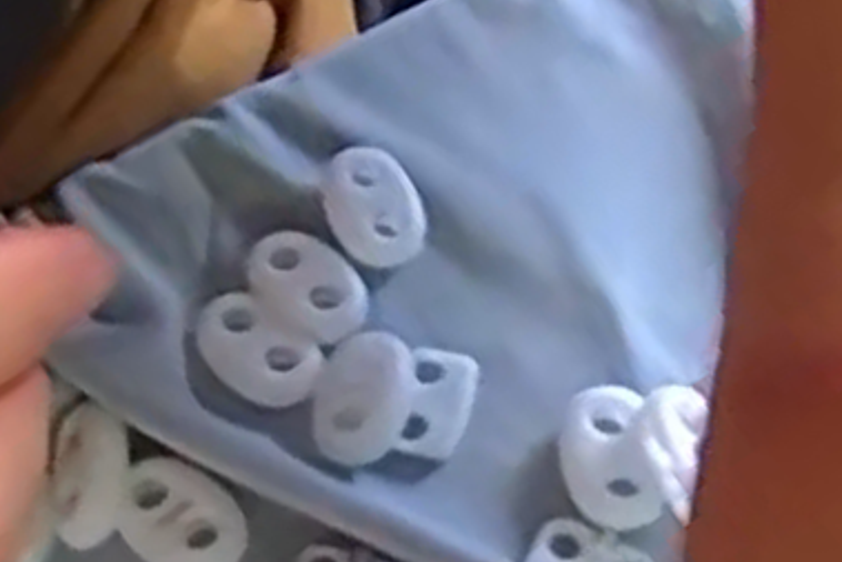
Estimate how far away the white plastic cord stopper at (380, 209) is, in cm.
27.5
